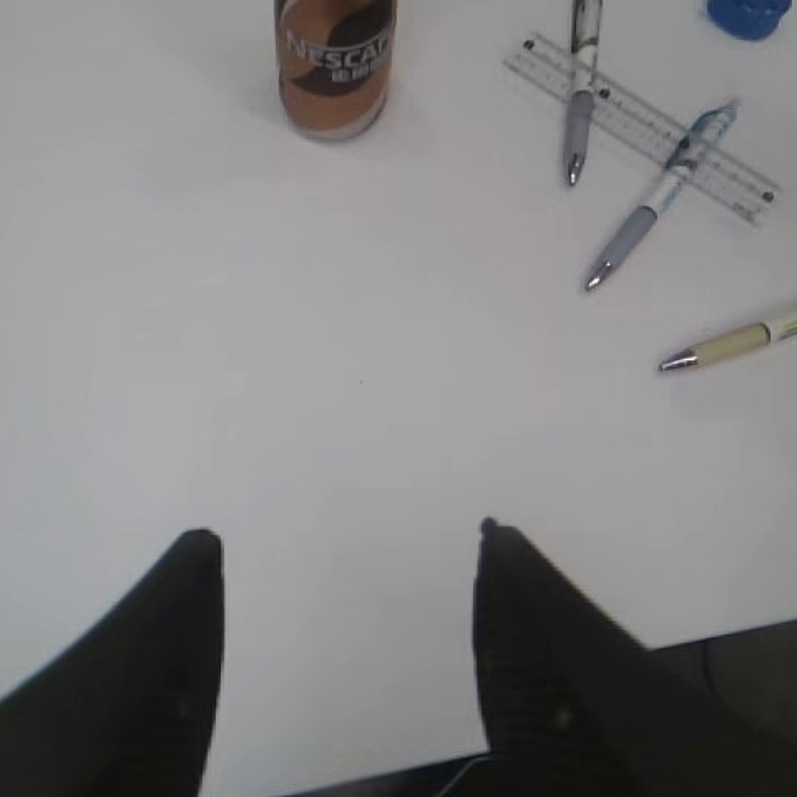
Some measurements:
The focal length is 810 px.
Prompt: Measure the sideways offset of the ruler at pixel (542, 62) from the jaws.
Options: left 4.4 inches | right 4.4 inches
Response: right 4.4 inches

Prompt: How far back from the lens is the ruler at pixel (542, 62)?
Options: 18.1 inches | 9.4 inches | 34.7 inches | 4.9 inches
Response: 18.1 inches

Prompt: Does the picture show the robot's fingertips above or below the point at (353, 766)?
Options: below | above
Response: above

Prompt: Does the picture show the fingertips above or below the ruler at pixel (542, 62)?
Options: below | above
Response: below

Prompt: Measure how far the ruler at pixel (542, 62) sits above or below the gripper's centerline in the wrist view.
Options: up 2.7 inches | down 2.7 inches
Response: up 2.7 inches

